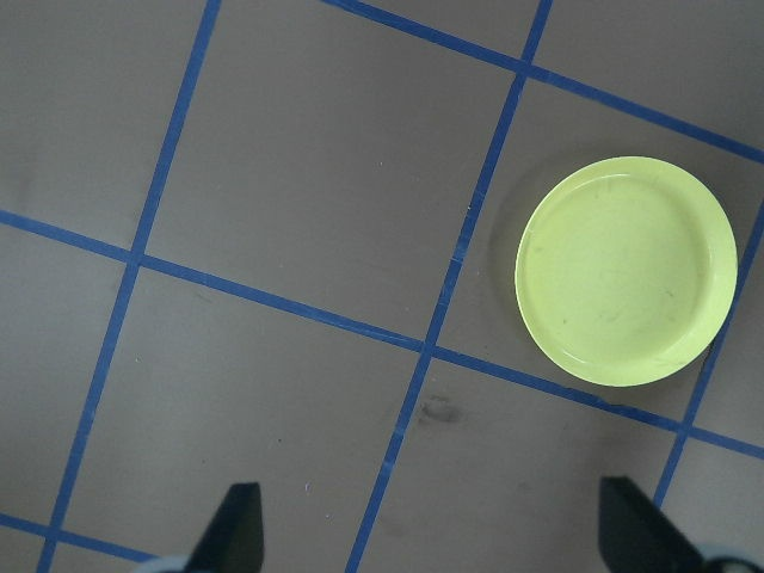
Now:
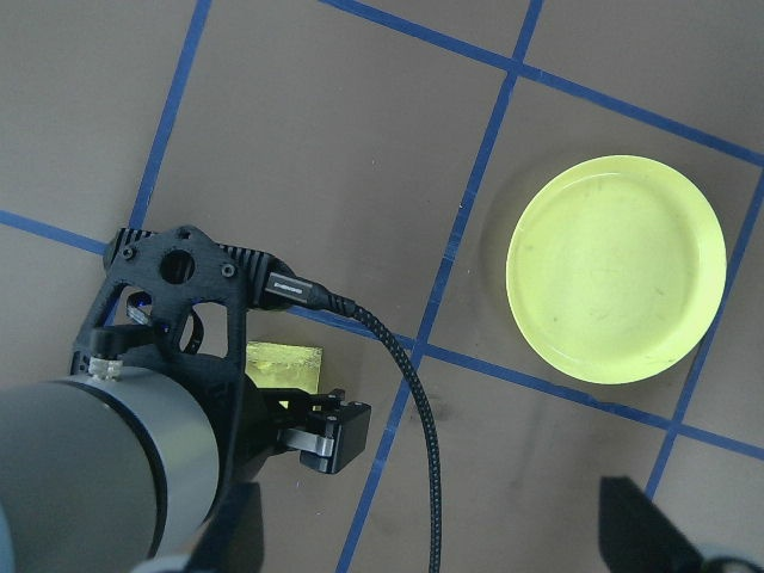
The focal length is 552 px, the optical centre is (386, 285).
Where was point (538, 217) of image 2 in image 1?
[548, 219]
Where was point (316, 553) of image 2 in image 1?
[325, 555]
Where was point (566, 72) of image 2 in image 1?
[575, 73]
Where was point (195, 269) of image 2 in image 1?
moved
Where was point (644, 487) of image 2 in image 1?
[652, 490]
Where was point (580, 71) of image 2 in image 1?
[590, 71]
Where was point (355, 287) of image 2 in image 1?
[363, 288]
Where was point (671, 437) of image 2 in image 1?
[681, 440]
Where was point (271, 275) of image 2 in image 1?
moved
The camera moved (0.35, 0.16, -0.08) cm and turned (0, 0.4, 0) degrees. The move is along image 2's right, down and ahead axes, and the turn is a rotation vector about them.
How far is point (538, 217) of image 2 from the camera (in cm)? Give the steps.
Same point in image 1: (548, 219)
Lens distortion: small
With the camera's turn undone = (548, 219) rotated by (0, -0.4, 0) degrees = (544, 219)
Parallax in x = 544 - 538 = 6 px, too small to triangulate
Depth by eye ≈ 44.3 cm
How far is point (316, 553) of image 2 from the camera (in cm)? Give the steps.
Same point in image 1: (325, 555)
Lens distortion: small
With the camera's turn undone = (325, 555) rotated by (0, -0.4, 0) degrees = (321, 555)
Parallax in x = 321 - 316 = 5 px, too small to triangulate
Depth by eye ≈ 46.2 cm
